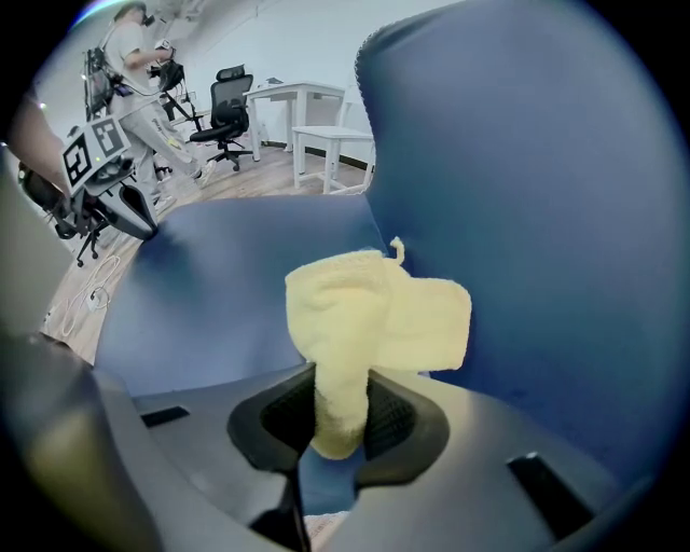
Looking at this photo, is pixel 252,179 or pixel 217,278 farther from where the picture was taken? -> Pixel 252,179.
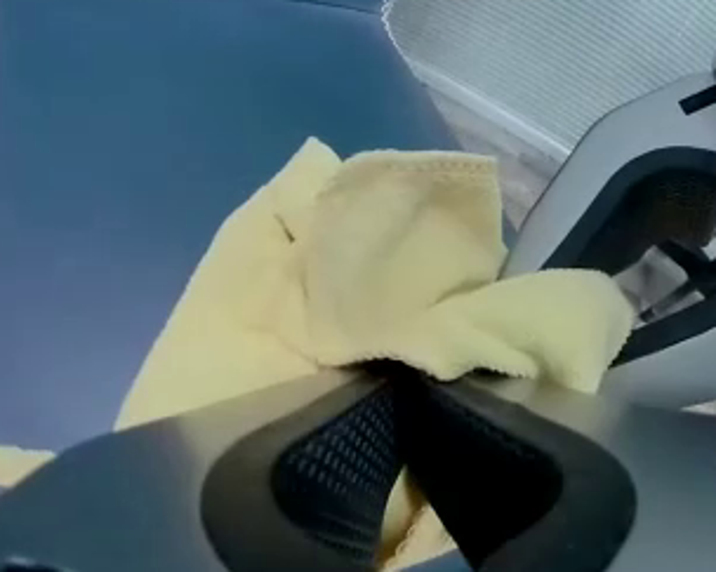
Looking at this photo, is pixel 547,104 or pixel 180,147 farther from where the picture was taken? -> Pixel 547,104.
